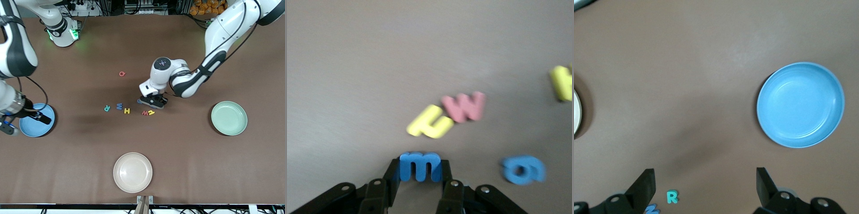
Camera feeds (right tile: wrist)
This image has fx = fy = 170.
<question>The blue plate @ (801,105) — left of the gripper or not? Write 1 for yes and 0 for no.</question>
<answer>0</answer>
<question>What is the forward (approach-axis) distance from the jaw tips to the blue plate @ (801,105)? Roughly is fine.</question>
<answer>Estimated 10 inches.</answer>
